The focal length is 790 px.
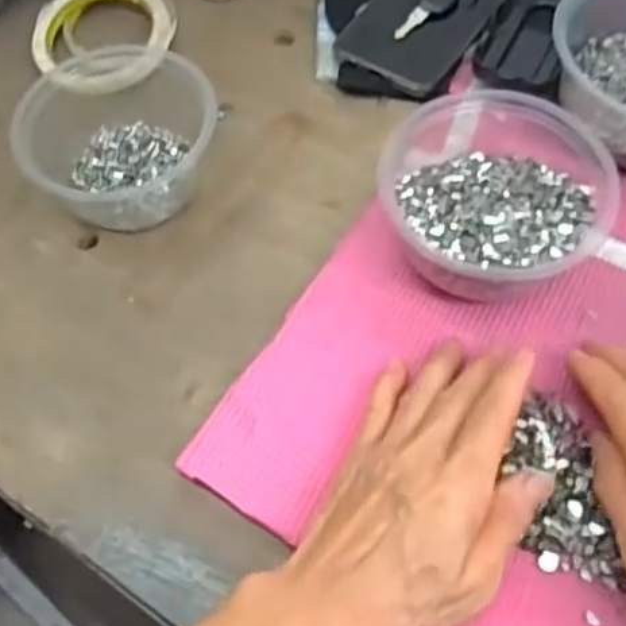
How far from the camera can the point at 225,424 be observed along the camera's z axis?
0.40m

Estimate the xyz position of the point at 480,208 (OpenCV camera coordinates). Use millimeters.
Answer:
(86, -54, 409)

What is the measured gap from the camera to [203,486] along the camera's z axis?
39.1 cm

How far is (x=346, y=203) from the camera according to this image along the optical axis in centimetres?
48.4

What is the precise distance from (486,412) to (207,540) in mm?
147

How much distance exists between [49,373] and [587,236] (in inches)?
11.37

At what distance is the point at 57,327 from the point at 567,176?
0.29 metres

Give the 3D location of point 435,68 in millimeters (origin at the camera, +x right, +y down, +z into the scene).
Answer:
(79, -159, 510)

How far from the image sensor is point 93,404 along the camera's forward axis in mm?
423

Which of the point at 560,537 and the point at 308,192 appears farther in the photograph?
the point at 308,192

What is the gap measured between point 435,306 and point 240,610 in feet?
0.62

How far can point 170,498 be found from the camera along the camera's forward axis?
1.303 feet

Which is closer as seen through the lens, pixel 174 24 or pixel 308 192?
pixel 308 192

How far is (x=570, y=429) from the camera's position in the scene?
0.40 m

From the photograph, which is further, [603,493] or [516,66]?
[516,66]

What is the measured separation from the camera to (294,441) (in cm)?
39.9

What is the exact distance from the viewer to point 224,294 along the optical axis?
459 millimetres

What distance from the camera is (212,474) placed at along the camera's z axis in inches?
15.28

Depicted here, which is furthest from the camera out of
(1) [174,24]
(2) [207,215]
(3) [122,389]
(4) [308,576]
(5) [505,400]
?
(1) [174,24]

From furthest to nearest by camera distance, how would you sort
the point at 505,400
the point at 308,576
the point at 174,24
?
the point at 174,24 > the point at 505,400 > the point at 308,576

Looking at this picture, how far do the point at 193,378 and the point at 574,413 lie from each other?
0.640 ft

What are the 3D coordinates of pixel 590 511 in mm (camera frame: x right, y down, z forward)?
(123, 88, 369)

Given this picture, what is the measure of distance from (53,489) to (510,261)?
9.93 inches
